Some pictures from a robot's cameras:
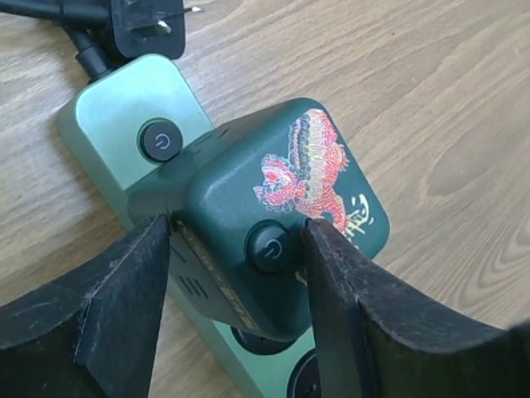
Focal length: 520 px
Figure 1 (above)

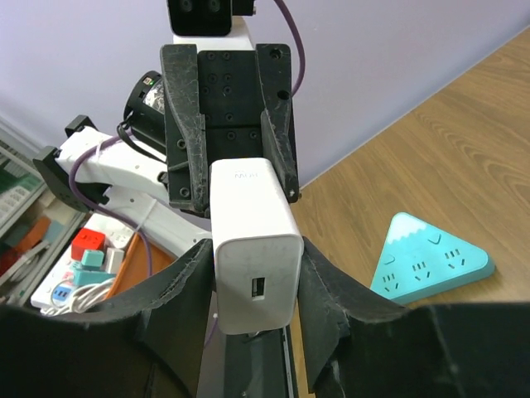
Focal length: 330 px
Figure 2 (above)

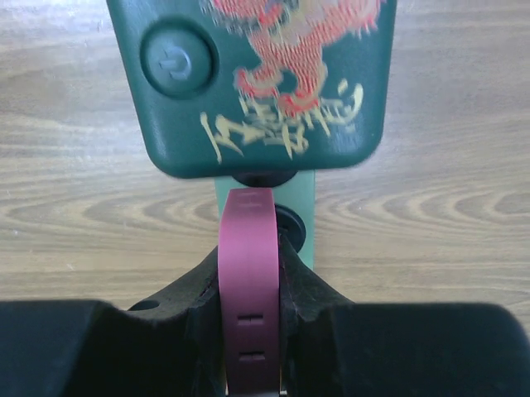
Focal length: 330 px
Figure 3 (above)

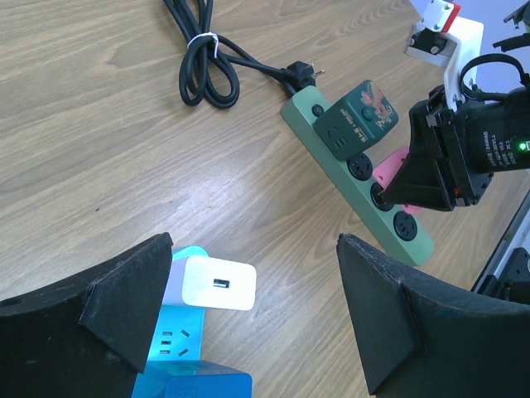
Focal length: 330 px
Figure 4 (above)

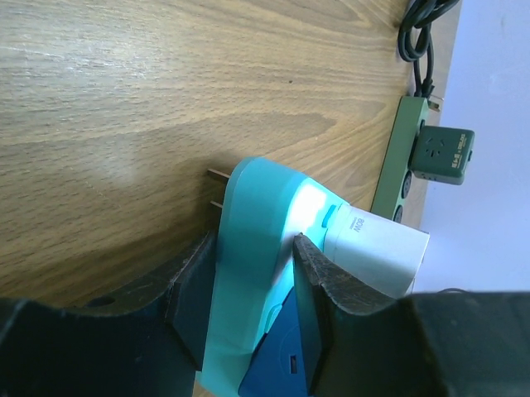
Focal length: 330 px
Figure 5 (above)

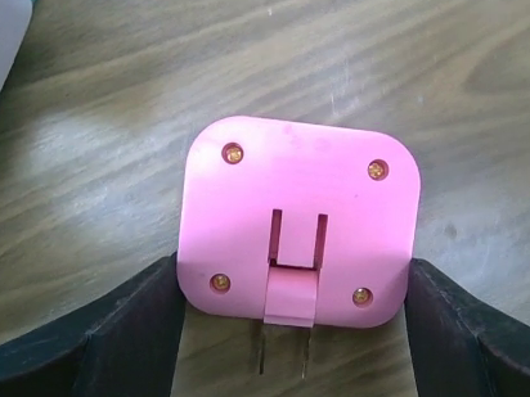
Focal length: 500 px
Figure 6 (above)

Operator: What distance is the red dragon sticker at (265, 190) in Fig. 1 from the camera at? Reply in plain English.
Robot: Maybe 5.7 inches.
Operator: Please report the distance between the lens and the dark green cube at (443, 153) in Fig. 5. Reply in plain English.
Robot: Its depth is about 14.5 inches.
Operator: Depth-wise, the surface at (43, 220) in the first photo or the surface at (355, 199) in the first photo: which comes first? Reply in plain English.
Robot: The surface at (355, 199) in the first photo is closest.
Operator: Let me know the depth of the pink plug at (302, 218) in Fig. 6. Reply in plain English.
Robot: Maybe 5.3 inches.
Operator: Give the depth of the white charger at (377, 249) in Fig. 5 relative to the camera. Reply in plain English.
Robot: About 7.4 inches from the camera.
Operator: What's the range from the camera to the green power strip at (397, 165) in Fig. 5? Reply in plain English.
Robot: Its depth is about 15.6 inches.
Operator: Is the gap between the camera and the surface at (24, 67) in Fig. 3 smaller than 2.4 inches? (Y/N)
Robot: N
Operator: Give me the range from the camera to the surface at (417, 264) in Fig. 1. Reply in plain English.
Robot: 11.7 inches, roughly.
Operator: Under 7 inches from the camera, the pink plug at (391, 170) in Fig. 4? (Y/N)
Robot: N
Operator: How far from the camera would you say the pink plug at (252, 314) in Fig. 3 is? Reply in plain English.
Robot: The depth is 3.7 inches.
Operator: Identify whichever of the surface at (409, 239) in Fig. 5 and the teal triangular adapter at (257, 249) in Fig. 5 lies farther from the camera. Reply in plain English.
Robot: the surface at (409, 239) in Fig. 5
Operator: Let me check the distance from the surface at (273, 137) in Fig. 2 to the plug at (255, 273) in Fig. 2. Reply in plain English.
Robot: That's roughly 3.1 inches.
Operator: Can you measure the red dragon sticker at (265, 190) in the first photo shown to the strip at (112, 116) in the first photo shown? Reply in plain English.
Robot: 2.9 inches or so.
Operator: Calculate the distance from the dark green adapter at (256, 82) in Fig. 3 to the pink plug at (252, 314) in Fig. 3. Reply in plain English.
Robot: Around 2.5 inches, point to point.
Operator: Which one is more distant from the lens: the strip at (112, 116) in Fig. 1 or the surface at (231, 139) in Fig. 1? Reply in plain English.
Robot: It would be the strip at (112, 116) in Fig. 1.
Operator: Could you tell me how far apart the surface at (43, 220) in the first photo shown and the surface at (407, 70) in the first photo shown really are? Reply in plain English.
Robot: 8.4 inches or so.
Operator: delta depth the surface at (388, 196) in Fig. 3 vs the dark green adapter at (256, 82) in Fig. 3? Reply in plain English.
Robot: About 4.6 inches.
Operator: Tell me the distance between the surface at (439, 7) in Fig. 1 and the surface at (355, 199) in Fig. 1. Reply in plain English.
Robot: About 8.3 inches apart.
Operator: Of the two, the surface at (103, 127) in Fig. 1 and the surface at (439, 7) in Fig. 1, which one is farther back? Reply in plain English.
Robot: My answer is the surface at (439, 7) in Fig. 1.
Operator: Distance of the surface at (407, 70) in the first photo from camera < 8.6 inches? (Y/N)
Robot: N
